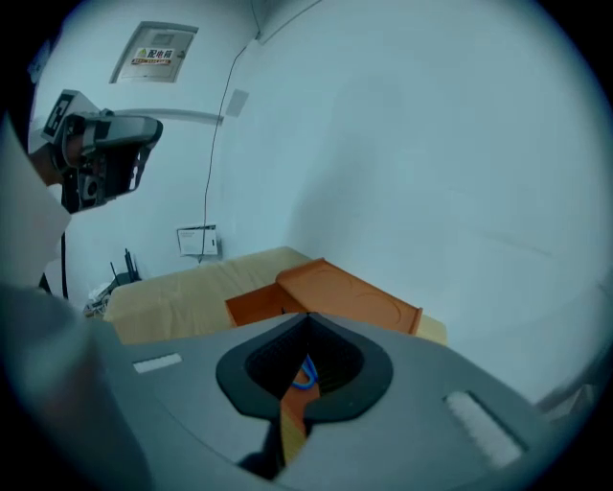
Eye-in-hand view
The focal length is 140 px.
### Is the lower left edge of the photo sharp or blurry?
The lower left edge of the photo is blurry.

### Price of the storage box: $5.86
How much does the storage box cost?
The storage box costs $5.86.

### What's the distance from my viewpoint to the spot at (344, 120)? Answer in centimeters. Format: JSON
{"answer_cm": 33.5}

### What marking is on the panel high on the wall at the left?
A label with Chinese characters

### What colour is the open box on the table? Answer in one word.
Orange

